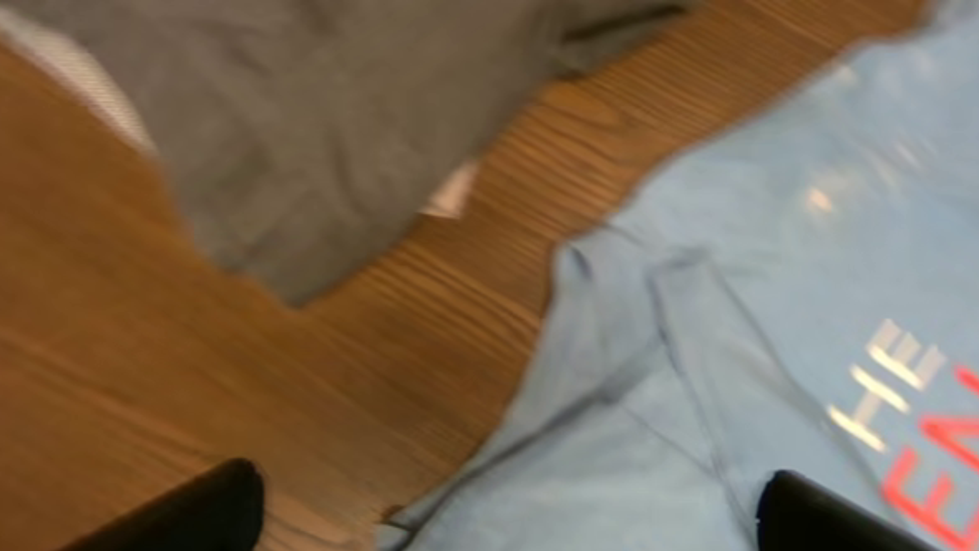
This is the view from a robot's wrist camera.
The along-axis distance from the fingertips to the grey garment at [319, 105] works out to 18.1 centimeters.
The left-right offset of the grey garment at [319, 105] with respect to the end effector is 8.6 centimeters to the left.
In image space, the end effector points at the grey garment at [319, 105] after moving up.
